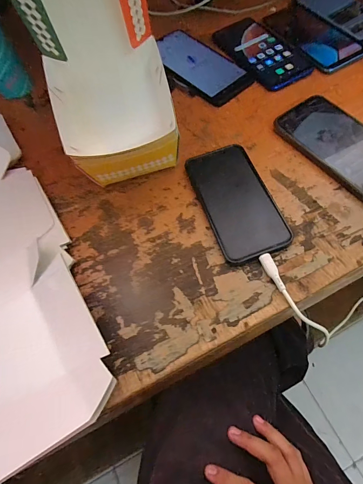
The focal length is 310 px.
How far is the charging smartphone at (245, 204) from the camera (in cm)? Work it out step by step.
Opposite edges: (214, 150), (262, 254)
Actual size parallel to the image plane ≈ 12.4 cm
Size in the image = √((262 - 214)² + (254 - 150)²) = 115 px
Depth = focal length × actual size / size in the image = 310 × 12.4 / 115 = 33.4 cm
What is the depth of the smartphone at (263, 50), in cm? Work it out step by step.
Opposite edges: (228, 25), (296, 82)
Actual size parallel to the image plane ≈ 13.1 cm
Size in the image = √((296 - 228)² + (82 - 25)²) = 89 px
Depth = focal length × actual size / size in the image = 310 × 13.1 / 89 = 45.6 cm
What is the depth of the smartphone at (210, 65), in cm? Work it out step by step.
Opposite edges: (157, 40), (239, 93)
Actual size parallel to the image plane ≈ 14.5 cm
Size in the image = √((239 - 157)² + (93 - 40)²) = 98 px
Depth = focal length × actual size / size in the image = 310 × 14.5 / 98 = 45.9 cm
